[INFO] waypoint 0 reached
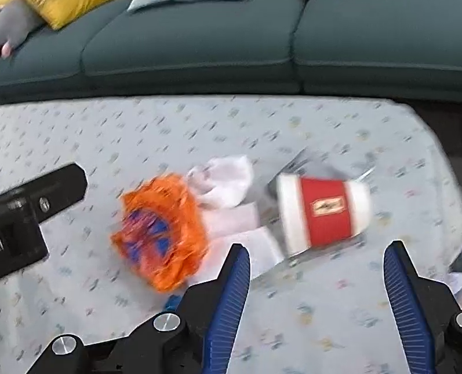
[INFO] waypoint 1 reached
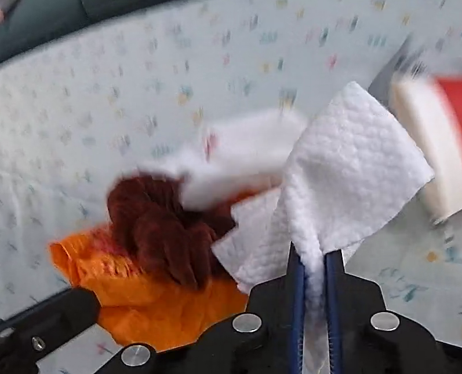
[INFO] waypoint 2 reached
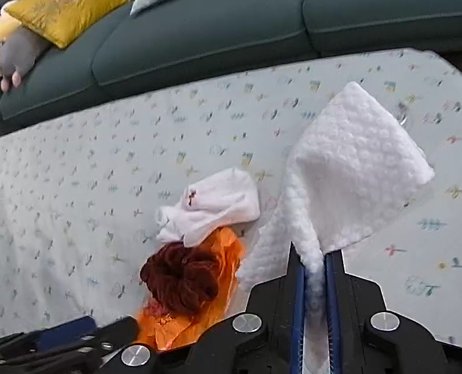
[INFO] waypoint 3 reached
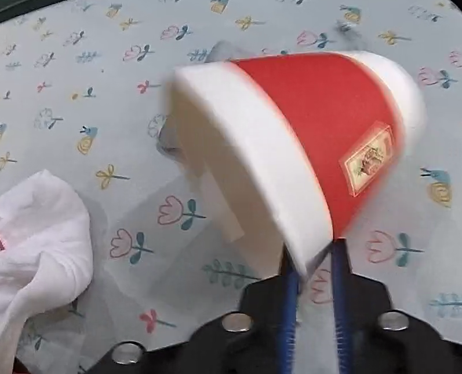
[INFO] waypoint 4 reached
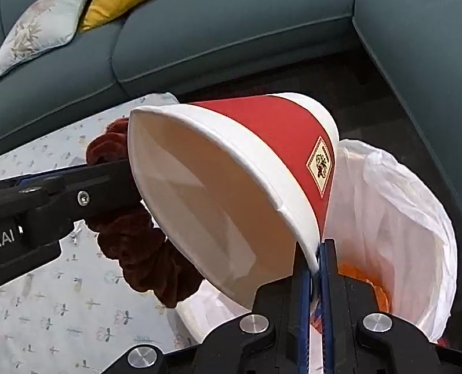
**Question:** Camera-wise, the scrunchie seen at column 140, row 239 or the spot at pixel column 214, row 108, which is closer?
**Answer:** the spot at pixel column 214, row 108

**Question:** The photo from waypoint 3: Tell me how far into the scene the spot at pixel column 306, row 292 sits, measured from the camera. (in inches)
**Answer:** 5.6 inches

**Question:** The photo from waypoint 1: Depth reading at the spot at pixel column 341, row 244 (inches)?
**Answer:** 4.1 inches

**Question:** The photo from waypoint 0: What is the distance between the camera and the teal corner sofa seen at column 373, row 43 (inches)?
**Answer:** 30.1 inches

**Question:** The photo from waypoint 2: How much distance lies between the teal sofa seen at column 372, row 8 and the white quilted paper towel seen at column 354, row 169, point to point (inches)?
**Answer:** 30.4 inches

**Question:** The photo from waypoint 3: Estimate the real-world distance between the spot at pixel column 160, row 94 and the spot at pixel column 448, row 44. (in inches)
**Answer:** 7.3 inches

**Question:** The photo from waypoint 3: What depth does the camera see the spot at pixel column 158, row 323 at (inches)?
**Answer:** 5.9 inches

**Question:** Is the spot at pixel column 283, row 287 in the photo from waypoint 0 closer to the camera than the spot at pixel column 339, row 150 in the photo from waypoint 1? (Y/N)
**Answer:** N

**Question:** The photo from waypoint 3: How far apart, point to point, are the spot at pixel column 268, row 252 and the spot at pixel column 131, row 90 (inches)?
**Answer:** 5.9 inches

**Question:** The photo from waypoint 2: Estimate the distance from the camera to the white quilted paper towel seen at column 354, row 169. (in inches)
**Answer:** 3.9 inches

